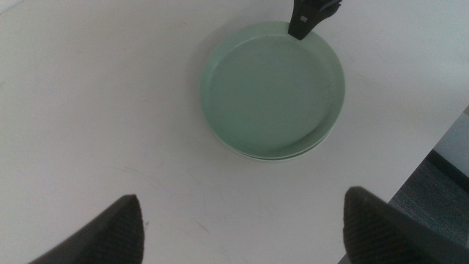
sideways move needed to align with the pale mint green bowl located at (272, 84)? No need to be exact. 2 inches to the right.
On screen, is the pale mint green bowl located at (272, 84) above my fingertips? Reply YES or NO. YES.
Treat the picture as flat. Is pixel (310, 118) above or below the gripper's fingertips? Above.
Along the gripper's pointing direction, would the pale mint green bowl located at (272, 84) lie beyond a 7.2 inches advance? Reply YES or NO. YES.
